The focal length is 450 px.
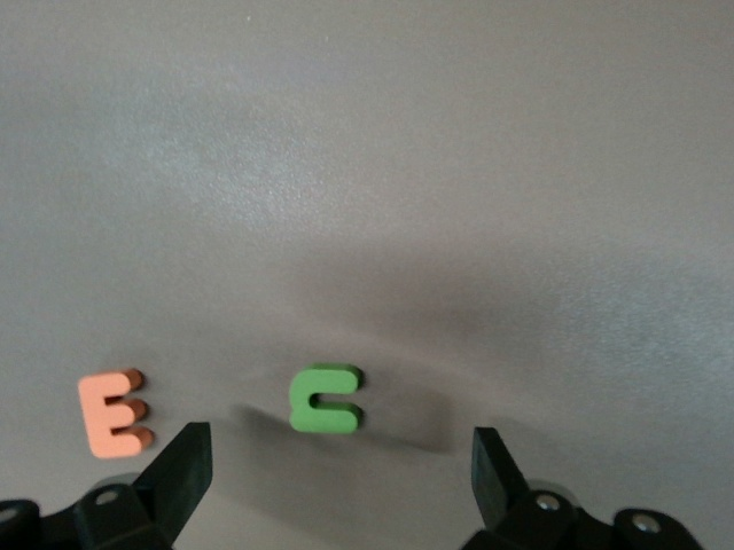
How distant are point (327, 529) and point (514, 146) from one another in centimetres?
15.5

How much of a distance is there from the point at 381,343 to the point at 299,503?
0.070m

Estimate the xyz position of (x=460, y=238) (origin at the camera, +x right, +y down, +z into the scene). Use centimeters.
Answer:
(3.1, -1.4, 15.4)

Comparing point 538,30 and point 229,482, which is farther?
point 229,482

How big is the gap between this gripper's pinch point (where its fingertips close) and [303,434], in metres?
0.015

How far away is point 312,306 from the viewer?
159mm

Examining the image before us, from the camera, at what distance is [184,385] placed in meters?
0.166

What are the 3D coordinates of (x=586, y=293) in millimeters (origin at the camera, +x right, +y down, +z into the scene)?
(75, 5, 153)

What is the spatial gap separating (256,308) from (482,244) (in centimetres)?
8.3

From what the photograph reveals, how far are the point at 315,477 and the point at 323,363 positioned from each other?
44 mm

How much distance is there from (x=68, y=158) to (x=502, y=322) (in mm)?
167

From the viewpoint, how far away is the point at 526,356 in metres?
0.156

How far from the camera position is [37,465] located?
17.3cm

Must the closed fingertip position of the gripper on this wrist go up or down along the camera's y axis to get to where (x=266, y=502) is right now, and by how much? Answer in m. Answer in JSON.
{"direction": "down", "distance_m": 0.022}

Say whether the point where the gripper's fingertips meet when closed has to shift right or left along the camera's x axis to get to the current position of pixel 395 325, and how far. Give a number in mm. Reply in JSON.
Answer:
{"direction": "right", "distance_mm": 19}

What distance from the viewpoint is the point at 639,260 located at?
0.151 meters

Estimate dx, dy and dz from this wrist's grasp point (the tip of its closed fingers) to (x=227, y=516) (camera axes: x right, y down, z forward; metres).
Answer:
(-0.045, 0.029, 0.005)

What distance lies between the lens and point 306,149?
154mm

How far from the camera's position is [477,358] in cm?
15.7

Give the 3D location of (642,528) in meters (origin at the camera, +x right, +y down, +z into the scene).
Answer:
(0.058, 0.053, 0.094)

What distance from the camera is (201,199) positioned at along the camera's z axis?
0.158 metres

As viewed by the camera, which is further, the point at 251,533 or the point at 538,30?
the point at 251,533

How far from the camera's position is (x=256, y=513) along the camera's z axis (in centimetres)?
16.9

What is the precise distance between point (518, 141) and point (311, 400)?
0.378 ft
